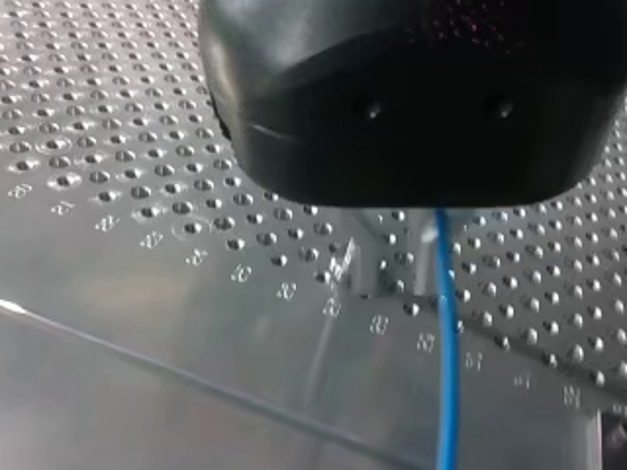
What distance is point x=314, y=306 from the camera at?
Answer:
around 238 millimeters
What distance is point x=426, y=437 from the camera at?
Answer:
around 201 millimeters
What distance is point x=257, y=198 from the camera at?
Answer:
around 284 millimeters
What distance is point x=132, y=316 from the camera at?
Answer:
around 220 millimeters
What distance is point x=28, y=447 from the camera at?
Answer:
around 178 millimeters
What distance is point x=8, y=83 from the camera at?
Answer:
around 320 millimeters
